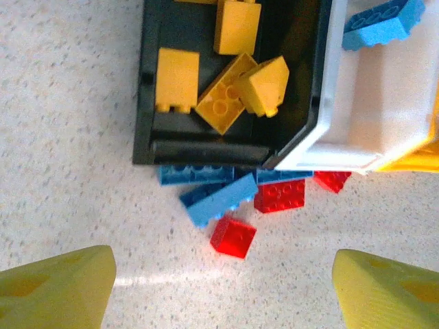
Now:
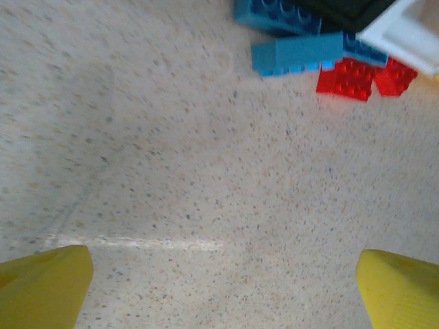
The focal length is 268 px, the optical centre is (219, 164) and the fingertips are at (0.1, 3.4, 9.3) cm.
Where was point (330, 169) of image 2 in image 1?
[283, 264]
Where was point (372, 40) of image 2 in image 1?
[290, 168]
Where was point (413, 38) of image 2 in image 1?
[329, 158]
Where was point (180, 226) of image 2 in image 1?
out of view
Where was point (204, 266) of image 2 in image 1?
out of view
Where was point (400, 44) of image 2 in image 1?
[320, 164]
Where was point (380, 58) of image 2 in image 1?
[305, 174]
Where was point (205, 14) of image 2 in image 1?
[132, 180]
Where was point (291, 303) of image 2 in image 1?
out of view
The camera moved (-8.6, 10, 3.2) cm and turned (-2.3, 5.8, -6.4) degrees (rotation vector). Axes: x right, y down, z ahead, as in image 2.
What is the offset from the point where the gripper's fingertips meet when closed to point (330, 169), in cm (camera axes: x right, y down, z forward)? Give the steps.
Same point in image 1: (283, 264)
Lens distortion: small
Without the rotation = (283, 264) rotated by (2.3, -5.8, 6.4) degrees = (244, 255)
Parallax in x = 244 - 330 = -86 px
Pixels from centre = 244 - 219 = 25 px
Depth = (focal length * move right - pixels from centre * move ahead) / parallax = (268 * (-8.6) - 25 * 3.2) / (-86) = (-2304.8 - 80) / (-86) = -2384.8 / (-86) = 27.7 cm
Right of the camera ~ 11.6 cm
Down from the camera ~ 0.6 cm
From the fingertips = (right, down, depth) - fingertips = (11.6, 0.6, 27.7) - (0.1, 3.4, 9.3) = (11.5, -2.8, 18.4) cm
If I closed now, would that point be between the fingertips? no
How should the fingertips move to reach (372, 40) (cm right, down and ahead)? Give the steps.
Same point in image 1: (290, 168)
Lens distortion: small
Without the rotation = (290, 168) rotated by (2.3, -5.8, 6.4) degrees = (261, 164)
Parallax in y = 164 - 40 = 124 px
Pixels from centre = 164 - 164 = 0 px
Depth = (focal length * move down - pixels from centre * move ahead) / parallax = (268 * 10 - 0 * 3.2) / 124 = (2680 - 0) / 124 = 2680 / 124 = 21.6 cm
Right of the camera ~ 12.5 cm
Down from the camera ~ -10.1 cm
From the fingertips = (right, down, depth) - fingertips = (12.5, -10.1, 21.6) - (0.1, 3.4, 9.3) = (12.4, -13.5, 12.3) cm
If I closed now, would that point be between the fingertips? no
